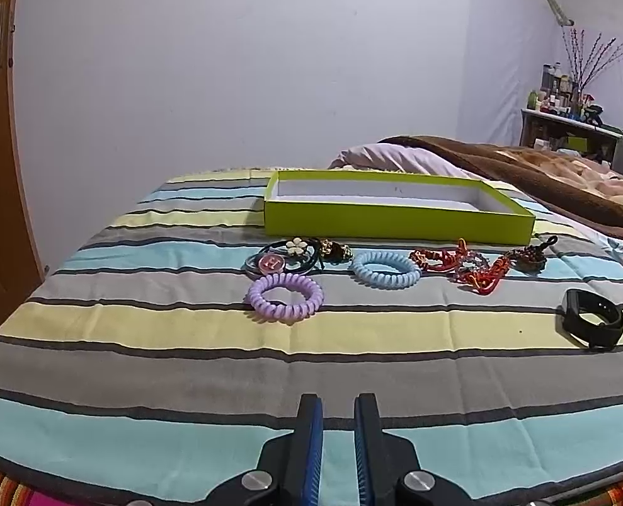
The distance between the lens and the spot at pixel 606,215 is sixty-seven centimetres.
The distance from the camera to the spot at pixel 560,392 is seventeen centimetres.
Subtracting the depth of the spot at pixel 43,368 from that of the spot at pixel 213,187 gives thirty-six centimetres.
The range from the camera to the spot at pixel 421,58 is one hundred seventy centimetres.
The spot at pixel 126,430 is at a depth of fifteen centimetres.
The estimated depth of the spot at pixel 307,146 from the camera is one hundred fifty-nine centimetres.
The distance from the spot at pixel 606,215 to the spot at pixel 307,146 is one hundred nineteen centimetres.
